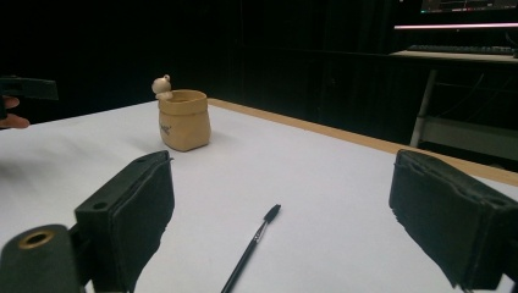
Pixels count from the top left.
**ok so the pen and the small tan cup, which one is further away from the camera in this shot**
the small tan cup

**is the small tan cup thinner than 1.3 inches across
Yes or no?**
no

